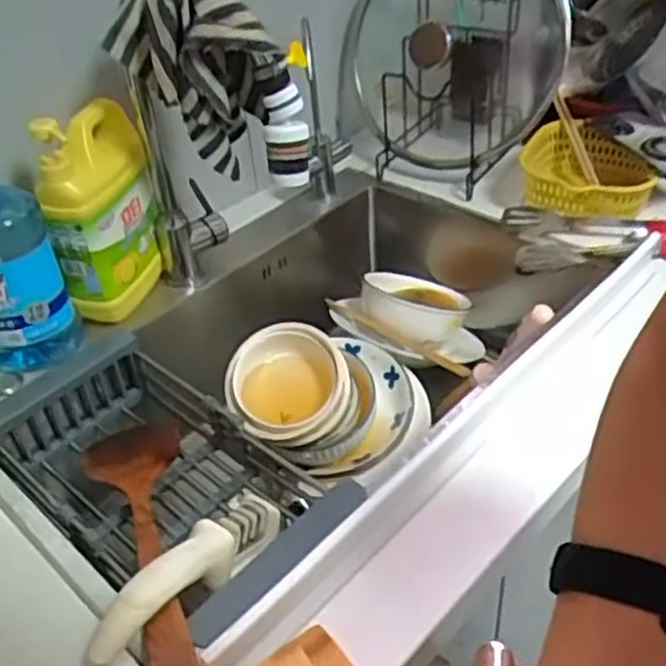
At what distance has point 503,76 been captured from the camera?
105.1cm

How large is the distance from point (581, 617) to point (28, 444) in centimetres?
62.7

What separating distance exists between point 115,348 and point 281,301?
0.937 feet

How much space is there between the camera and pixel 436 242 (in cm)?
103.9

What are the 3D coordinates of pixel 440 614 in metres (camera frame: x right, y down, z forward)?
(0.079, 0.207, 0.565)

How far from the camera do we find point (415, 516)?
62.3 cm

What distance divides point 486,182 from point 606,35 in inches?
8.98

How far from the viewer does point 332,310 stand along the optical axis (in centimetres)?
101.8

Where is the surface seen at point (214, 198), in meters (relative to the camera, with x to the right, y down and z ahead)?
(-0.156, -0.178, 0.992)

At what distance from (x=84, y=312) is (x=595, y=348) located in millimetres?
550

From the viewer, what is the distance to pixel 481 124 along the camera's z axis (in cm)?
106.0

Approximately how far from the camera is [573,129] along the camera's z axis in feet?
3.339

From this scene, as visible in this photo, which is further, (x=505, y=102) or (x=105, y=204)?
(x=505, y=102)

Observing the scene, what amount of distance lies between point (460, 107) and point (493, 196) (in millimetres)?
144

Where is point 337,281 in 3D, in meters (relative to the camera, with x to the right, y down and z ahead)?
(0.007, -0.075, 1.117)

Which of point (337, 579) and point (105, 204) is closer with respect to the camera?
point (337, 579)

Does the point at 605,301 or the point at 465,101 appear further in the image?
the point at 465,101

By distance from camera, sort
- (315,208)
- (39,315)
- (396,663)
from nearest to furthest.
(396,663), (39,315), (315,208)

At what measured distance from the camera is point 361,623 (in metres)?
0.550

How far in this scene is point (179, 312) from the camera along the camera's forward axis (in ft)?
2.958

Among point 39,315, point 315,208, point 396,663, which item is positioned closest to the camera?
point 396,663

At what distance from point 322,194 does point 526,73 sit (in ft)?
1.138

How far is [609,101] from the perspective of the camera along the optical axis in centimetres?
103.3
